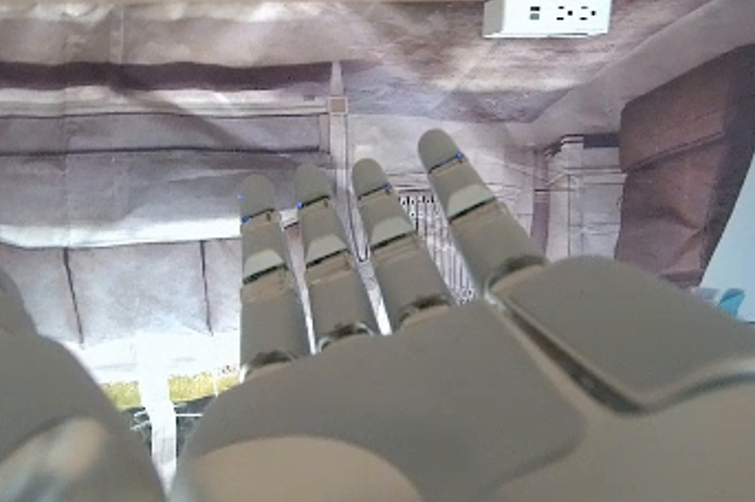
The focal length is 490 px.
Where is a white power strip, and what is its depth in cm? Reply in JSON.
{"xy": [527, 14], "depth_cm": 61.9}
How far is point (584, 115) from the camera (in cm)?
71.3
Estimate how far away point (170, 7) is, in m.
0.679
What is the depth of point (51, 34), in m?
0.680
